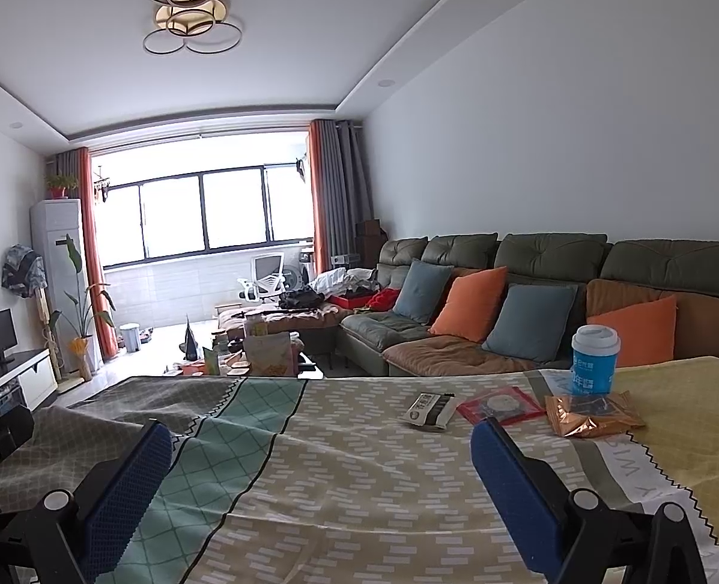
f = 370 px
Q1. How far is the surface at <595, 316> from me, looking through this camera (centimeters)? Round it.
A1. 115 cm.

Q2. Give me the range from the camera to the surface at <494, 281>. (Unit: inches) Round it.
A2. 65 in.

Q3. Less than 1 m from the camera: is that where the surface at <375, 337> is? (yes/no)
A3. No.

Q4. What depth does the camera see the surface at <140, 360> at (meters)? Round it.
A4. 2.92 m.

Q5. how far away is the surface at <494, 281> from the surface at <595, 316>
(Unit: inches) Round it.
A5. 22 in.

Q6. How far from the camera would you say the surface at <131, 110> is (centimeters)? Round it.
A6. 244 cm.

